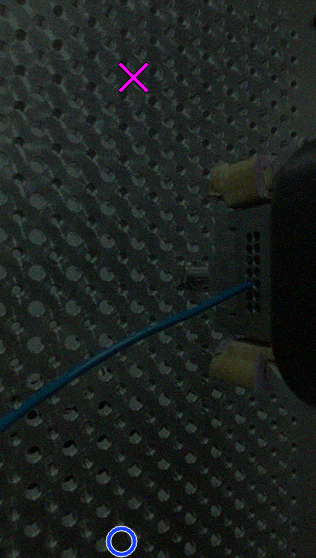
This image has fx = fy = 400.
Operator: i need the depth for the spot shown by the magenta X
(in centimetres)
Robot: 25.4
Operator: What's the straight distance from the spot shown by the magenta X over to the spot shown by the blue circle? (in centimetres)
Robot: 28.7
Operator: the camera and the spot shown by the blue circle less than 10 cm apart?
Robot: No
